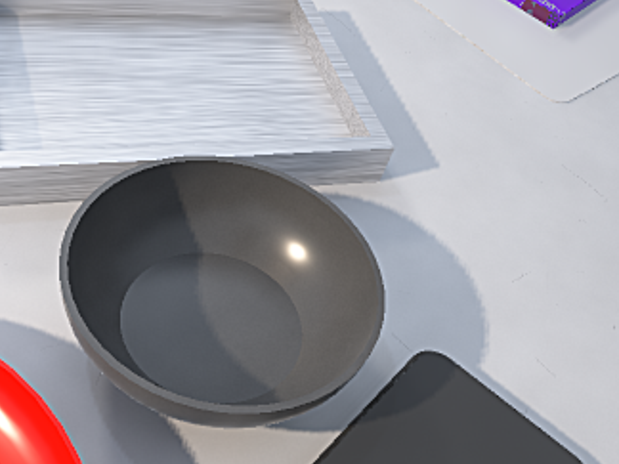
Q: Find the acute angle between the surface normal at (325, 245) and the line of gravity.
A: approximately 66°
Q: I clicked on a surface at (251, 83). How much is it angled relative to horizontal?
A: approximately 0°
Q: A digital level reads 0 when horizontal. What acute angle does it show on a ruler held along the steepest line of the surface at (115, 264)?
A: approximately 44°
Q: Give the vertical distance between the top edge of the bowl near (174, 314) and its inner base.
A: approximately 30 mm
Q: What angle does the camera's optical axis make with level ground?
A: approximately 44°
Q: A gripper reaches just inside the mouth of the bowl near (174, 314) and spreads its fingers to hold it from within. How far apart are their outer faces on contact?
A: approximately 100 mm
